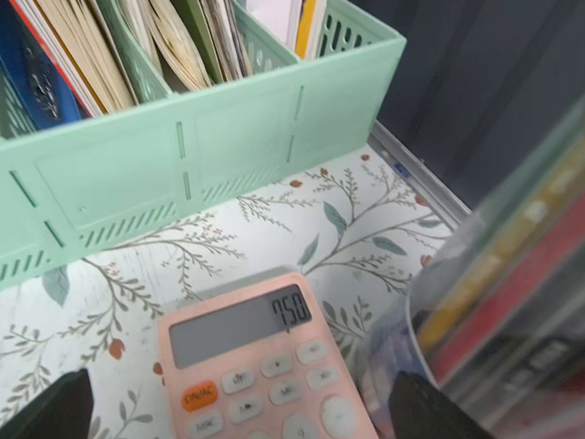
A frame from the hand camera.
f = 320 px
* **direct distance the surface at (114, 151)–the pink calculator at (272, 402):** 14.8 cm
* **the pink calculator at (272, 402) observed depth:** 16.2 cm
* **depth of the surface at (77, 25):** 17.1 cm
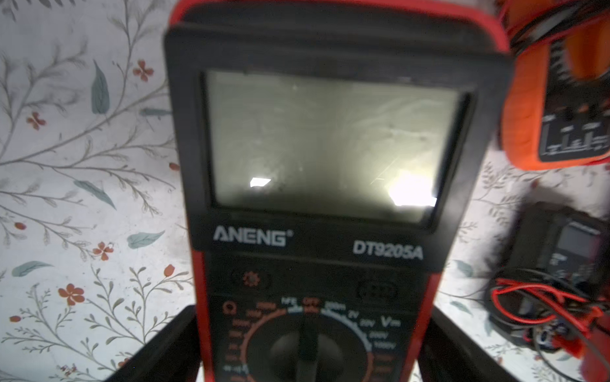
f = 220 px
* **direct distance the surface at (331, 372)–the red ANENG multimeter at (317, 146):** 7.2 cm
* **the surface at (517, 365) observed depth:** 23.8 cm
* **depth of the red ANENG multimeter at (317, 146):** 5.6 cm
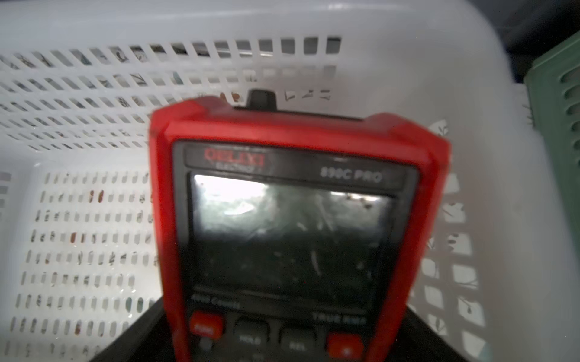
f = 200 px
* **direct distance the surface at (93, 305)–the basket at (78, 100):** 14.7 cm
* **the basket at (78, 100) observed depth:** 13.8 cm
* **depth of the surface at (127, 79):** 12.3 cm
